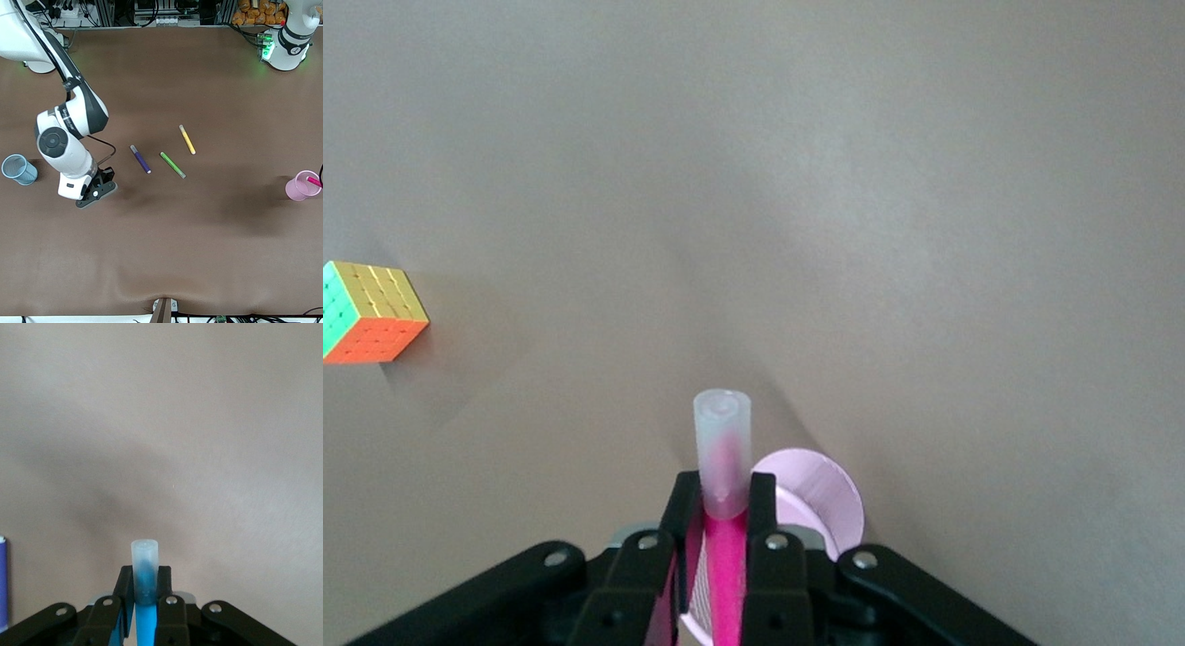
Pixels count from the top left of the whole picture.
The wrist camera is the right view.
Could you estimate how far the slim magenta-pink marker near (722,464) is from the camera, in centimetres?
approximately 14.8 cm
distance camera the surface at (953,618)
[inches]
approximately 3.6 in
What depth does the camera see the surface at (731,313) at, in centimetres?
approximately 34.9 cm
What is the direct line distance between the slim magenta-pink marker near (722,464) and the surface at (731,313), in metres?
approximately 0.207 m
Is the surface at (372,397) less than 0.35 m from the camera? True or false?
false
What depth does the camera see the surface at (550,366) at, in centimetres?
approximately 40.0 cm
